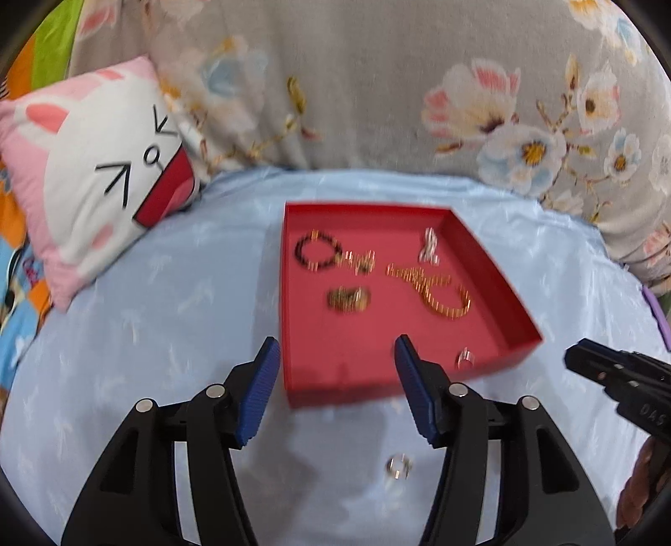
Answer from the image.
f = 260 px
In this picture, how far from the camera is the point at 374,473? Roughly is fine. The camera is 15 cm from the point at 374,473.
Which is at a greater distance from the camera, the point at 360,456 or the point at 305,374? I think the point at 305,374.
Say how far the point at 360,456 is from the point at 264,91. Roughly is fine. 50 cm or so.
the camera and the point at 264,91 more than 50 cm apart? No
